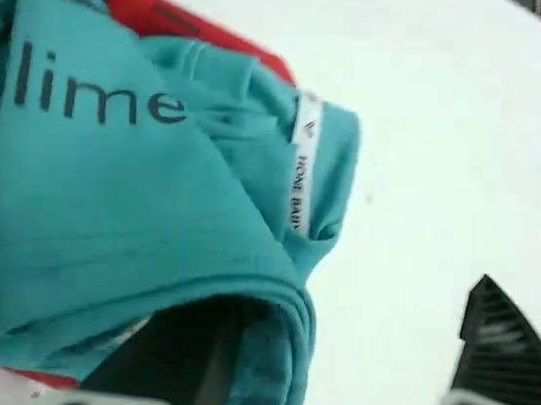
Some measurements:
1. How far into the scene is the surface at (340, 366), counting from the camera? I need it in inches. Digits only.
8.5
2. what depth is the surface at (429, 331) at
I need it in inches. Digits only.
9.3
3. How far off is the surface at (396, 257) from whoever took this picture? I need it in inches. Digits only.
9.2
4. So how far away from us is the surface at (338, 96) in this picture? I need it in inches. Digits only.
9.0
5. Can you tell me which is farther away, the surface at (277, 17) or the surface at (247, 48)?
surface at (277, 17)
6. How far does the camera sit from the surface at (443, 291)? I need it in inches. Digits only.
9.5
